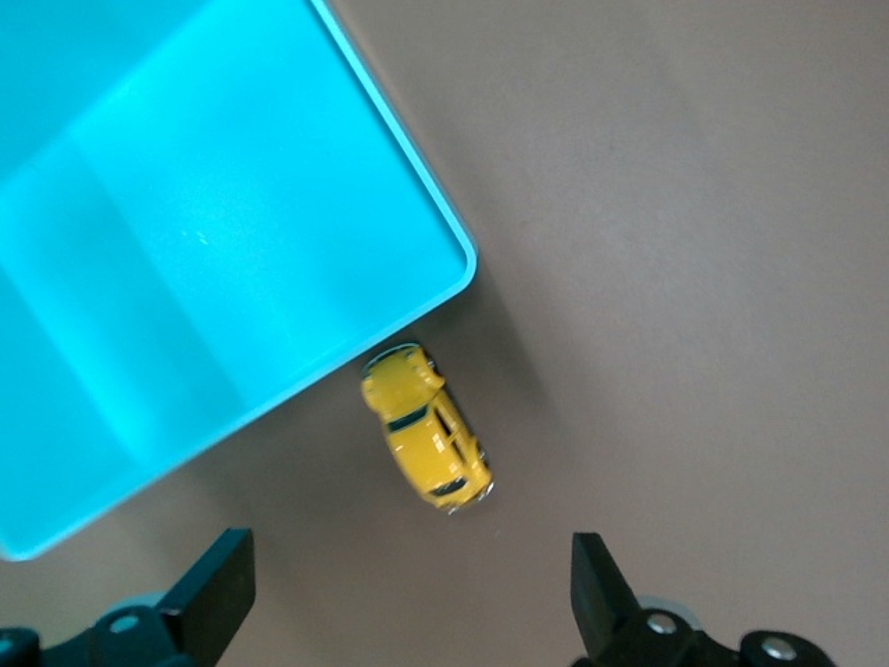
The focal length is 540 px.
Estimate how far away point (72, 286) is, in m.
0.380
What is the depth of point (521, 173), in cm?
31.8
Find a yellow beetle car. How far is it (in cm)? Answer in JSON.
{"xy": [427, 427], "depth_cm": 31.9}
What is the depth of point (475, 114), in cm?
31.6
